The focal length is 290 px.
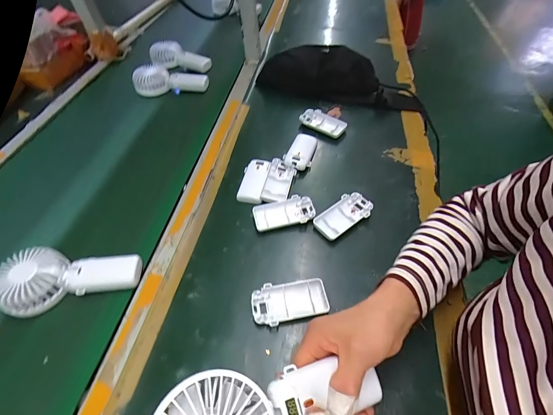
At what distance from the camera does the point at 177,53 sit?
0.822m

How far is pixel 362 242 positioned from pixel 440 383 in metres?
0.187

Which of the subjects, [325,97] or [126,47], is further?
[126,47]

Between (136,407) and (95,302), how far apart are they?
19.7 cm

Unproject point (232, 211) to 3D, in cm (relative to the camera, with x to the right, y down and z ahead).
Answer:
(-7.4, 0.7, 48.7)

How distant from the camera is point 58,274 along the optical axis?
39.5 centimetres

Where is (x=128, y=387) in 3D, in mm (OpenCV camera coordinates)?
(-166, 201, 327)

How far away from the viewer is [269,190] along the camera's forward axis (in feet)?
1.616

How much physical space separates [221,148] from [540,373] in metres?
0.524

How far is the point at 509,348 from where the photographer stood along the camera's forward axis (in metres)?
0.232

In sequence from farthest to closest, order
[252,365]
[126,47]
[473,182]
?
[473,182] → [126,47] → [252,365]

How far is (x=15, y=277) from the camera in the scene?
14.99 inches

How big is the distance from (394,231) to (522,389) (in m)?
0.246

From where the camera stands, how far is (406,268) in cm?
29.5

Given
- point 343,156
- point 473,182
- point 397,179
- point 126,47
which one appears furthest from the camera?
point 473,182

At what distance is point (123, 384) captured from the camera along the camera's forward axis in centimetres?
32.8

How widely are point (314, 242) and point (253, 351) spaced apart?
0.171 metres

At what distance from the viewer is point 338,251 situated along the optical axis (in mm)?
425

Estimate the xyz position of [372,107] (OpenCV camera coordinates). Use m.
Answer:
(0.221, -0.230, 0.674)

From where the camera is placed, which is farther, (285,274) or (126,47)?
(126,47)

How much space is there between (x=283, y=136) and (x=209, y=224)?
12.68 inches

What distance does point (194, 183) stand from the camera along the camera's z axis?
52.2 cm

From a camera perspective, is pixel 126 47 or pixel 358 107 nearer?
pixel 358 107
